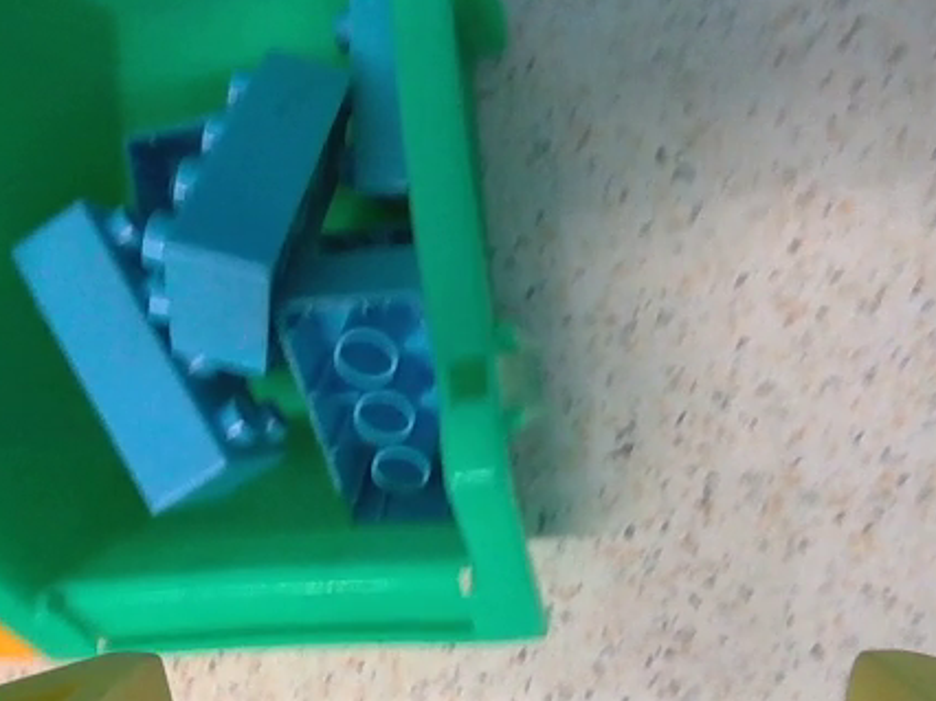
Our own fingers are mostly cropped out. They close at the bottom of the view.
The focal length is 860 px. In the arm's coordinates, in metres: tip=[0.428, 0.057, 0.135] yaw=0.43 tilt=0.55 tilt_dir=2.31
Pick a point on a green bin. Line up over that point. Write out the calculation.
Green bin: pixel (442, 170)
Spot straight below the gripper: (594, 543)
Offset right in the picture ≈ -0.018 m
Offset up in the picture ≈ 0.072 m
Picture right, in the arm's axes = (cos(yaw), sin(yaw)) = (cos(0.43), sin(0.43)) = (0.909, 0.417)
Picture up, in the arm's axes = (-sin(yaw), cos(yaw)) = (-0.417, 0.909)
Move = offset right * picture right + offset up * picture up = -0.018 * (0.909, 0.417) + 0.072 * (-0.417, 0.909) = (-0.046, 0.058) m
New position = tip + move = (0.428, 0.057) + (-0.046, 0.058) = (0.382, 0.115) m
Distance to move = sqrt((-0.046)^2 + 0.058^2) = 0.074 m
Lined up to begin with (within 0.02 m)? 0.074 >= 0.02, so no
